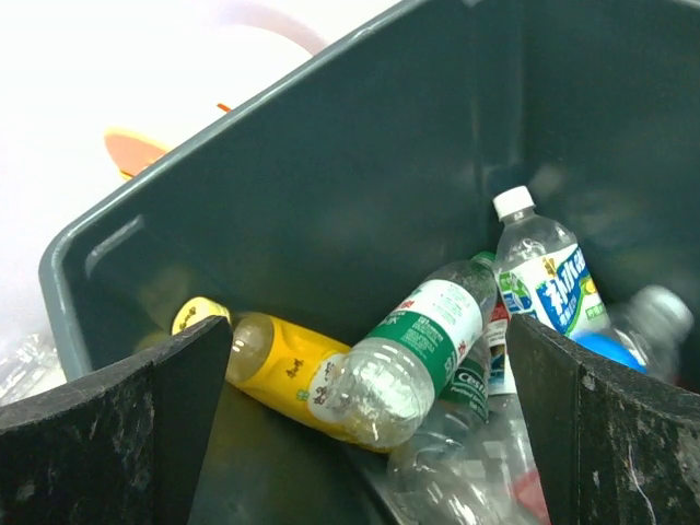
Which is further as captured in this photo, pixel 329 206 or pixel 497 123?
pixel 497 123

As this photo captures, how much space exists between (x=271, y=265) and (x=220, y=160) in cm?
8.1

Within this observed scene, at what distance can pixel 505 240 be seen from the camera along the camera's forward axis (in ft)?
1.27

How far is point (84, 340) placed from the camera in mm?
199

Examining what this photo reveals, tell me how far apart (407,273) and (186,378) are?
0.961 feet

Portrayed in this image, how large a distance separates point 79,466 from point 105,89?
24.91 inches

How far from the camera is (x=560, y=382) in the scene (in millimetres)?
102

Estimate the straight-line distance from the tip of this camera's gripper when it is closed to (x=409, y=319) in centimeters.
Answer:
17.0

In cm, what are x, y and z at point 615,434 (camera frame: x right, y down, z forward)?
(4.5, 3.0, 7.7)

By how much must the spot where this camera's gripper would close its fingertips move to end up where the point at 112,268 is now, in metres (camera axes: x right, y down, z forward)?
(-0.122, -0.016, 0.094)

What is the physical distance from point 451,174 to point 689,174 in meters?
0.15

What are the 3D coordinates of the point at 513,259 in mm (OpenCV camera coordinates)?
(132, -2, 374)

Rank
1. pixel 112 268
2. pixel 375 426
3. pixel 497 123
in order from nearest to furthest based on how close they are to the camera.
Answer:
pixel 112 268 < pixel 375 426 < pixel 497 123

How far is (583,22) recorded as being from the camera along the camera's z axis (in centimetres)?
25.6

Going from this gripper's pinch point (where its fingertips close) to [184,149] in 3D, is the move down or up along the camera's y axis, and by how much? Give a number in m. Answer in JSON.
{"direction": "up", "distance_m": 0.076}

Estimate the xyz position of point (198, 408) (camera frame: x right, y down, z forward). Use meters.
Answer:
(-0.040, 0.038, 0.128)

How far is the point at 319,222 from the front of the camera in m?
0.32

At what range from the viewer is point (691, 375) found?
33.5cm

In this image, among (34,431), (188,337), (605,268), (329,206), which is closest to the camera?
(34,431)

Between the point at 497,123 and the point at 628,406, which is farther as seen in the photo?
the point at 497,123

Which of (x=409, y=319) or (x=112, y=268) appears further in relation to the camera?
(x=409, y=319)

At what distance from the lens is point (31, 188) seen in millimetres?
589

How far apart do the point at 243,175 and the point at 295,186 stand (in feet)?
0.11

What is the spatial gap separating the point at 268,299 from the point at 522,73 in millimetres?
230

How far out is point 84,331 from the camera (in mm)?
204

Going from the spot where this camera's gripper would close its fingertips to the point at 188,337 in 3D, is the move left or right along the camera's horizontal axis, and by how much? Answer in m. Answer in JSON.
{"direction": "left", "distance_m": 0.046}

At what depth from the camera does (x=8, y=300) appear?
619 millimetres
